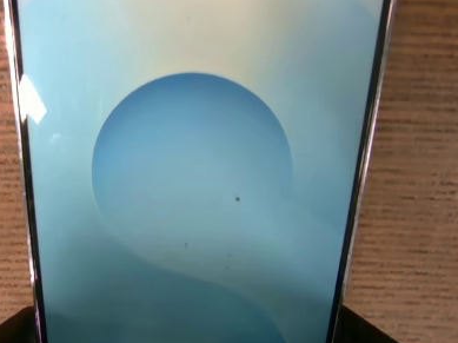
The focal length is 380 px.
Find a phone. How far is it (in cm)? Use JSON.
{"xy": [197, 83], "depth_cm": 7.6}
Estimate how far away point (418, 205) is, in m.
0.090
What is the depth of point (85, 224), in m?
0.085
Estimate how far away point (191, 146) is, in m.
0.079
